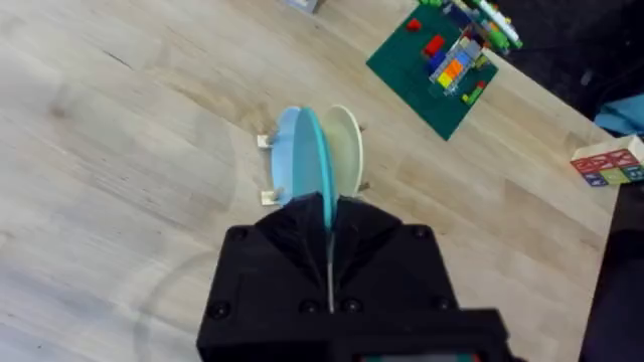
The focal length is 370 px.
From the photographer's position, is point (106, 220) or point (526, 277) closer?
point (106, 220)

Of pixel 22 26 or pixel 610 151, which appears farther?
pixel 610 151

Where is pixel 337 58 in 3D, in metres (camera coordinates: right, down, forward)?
(0.015, -0.159, 0.498)

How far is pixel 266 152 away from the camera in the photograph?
449 millimetres

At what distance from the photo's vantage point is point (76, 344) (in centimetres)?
36.1

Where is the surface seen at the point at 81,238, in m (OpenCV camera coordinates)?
(-0.252, 0.065, 0.377)

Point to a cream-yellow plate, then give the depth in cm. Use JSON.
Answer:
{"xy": [346, 151], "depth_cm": 38.6}

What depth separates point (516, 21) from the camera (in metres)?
1.793

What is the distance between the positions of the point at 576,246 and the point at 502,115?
9.23 inches

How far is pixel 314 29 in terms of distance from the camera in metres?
0.495

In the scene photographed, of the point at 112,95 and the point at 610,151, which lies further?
the point at 610,151

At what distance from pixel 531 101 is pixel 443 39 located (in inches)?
7.43

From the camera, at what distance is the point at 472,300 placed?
0.500 metres

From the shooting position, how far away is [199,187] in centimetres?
41.9

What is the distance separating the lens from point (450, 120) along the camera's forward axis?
1.752ft

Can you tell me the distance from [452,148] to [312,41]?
0.810ft

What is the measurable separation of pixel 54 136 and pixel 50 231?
100mm

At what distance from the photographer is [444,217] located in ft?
1.665

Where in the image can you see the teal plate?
(314, 160)
